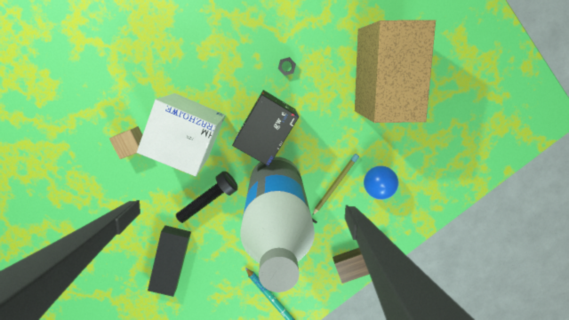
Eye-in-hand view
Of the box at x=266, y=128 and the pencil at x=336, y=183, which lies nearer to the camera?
The box
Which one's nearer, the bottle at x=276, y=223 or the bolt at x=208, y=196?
The bottle
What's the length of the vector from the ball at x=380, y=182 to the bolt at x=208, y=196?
21.3 cm
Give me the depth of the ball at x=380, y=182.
42.6 cm
